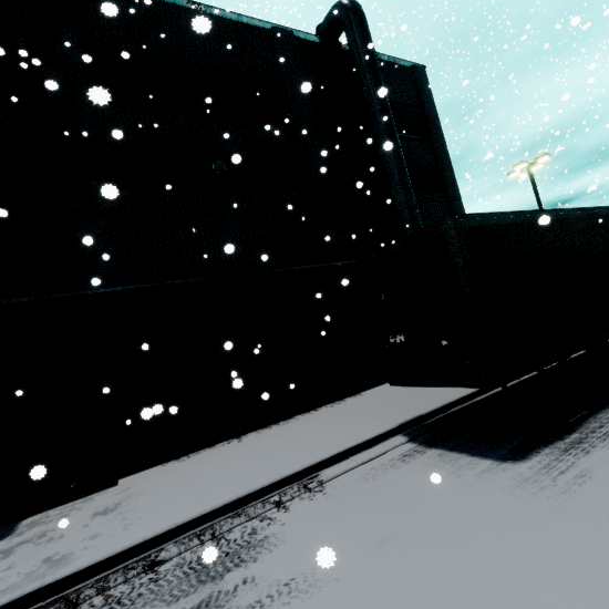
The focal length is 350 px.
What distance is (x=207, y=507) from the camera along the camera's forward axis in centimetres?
575

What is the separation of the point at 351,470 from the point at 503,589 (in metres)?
3.68

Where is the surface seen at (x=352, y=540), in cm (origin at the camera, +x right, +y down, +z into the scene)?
(61, 298, 441)

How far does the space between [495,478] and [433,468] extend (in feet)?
3.35

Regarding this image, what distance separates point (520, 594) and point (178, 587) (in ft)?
12.4

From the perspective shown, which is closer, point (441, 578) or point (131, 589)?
point (441, 578)

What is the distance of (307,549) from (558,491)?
3.27m

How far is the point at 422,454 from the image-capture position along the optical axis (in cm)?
656

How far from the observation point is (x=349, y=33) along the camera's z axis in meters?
14.6

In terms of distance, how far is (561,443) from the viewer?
18.5 ft

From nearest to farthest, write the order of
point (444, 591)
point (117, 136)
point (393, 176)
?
1. point (444, 591)
2. point (117, 136)
3. point (393, 176)

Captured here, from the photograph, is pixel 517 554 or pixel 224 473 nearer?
pixel 517 554

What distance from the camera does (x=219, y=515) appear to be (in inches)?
228

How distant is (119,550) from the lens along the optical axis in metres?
5.08

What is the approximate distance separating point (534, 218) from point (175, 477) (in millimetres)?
9276

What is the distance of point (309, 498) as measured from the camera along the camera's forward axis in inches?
231

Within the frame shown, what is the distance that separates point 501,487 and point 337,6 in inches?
718

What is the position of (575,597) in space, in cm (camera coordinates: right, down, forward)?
(224, 243, 285)

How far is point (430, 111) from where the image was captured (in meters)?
18.3

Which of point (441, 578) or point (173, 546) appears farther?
point (173, 546)

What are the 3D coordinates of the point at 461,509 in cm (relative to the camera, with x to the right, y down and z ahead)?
(202, 264, 447)

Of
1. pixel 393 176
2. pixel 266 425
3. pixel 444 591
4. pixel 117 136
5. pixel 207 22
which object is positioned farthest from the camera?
pixel 393 176

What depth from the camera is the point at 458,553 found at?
3.70 m
